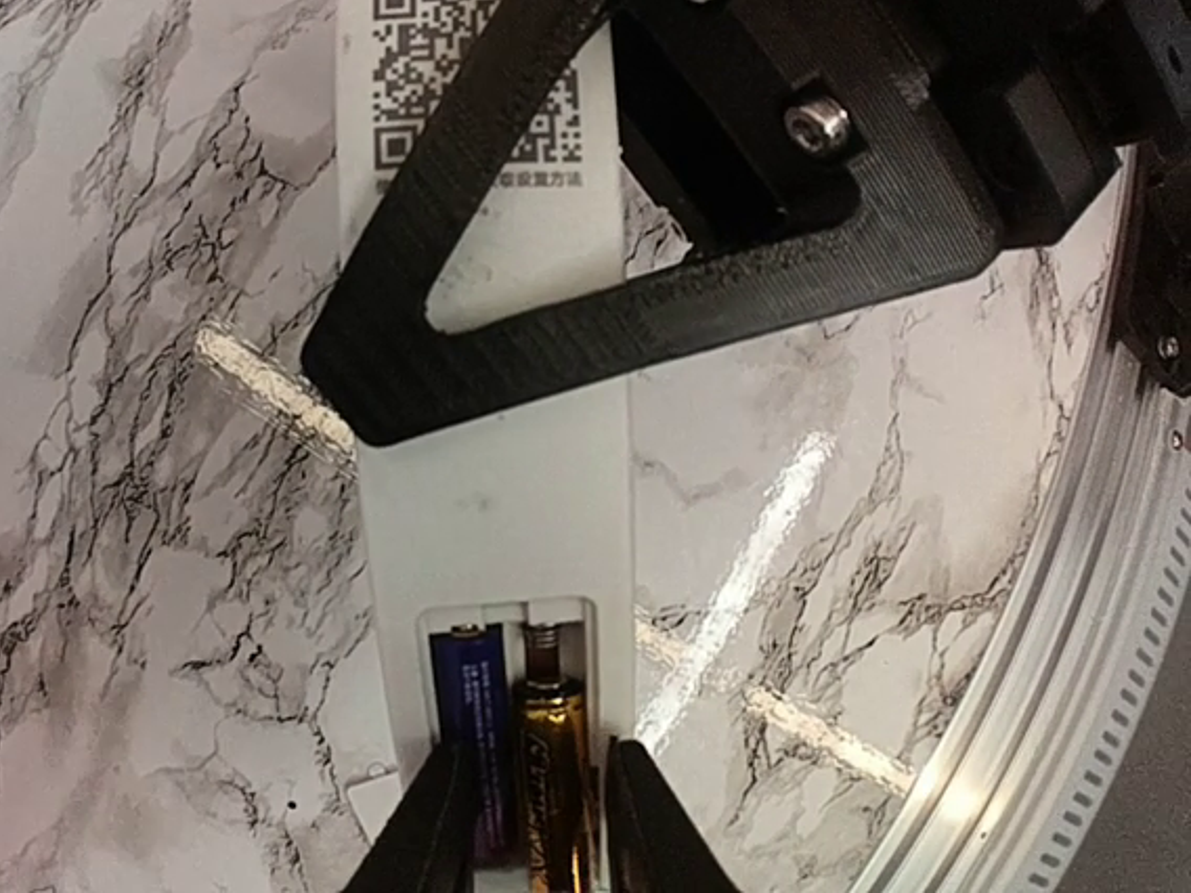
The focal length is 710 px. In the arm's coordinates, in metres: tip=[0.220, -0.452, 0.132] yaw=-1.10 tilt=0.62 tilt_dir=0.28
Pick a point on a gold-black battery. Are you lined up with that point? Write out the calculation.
Gold-black battery: pixel (554, 730)
Going straight down, the gripper lands at: (540, 772)
Offset right in the image ≈ 0.001 m
Offset up in the image ≈ 0.008 m
Image right, in the arm's axes = (cos(yaw), sin(yaw)) = (cos(-1.10), sin(-1.10)) = (0.454, -0.891)
Image up, in the arm's axes = (-sin(yaw), cos(yaw)) = (0.891, 0.454)
Move = offset right × image right + offset up × image up = 0.001 × (0.454, -0.891) + 0.008 × (0.891, 0.454) = (0.008, 0.003) m
New position = tip + move = (0.220, -0.452) + (0.008, 0.003) = (0.228, -0.449) m
Distance to move = √(0.008² + 0.003²) = 0.009 m
Lined up (within 0.02 m)? 0.009 < 0.02, so yes
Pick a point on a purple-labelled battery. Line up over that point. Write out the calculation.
Purple-labelled battery: pixel (470, 684)
Going straight down, the gripper lands at: (540, 772)
Offset right in the image ≈ -0.011 m
Offset up in the image ≈ 0.014 m
Image right, in the arm's axes = (cos(yaw), sin(yaw)) = (cos(-1.10), sin(-1.10)) = (0.454, -0.891)
Image up, in the arm's axes = (-sin(yaw), cos(yaw)) = (0.891, 0.454)
Move = offset right × image right + offset up × image up = -0.011 × (0.454, -0.891) + 0.014 × (0.891, 0.454) = (0.007, 0.016) m
New position = tip + move = (0.220, -0.452) + (0.007, 0.016) = (0.227, -0.436) m
Distance to move = √(0.007² + 0.016²) = 0.017 m
Already lined up (within 0.02 m)? 0.017 < 0.02, so yes
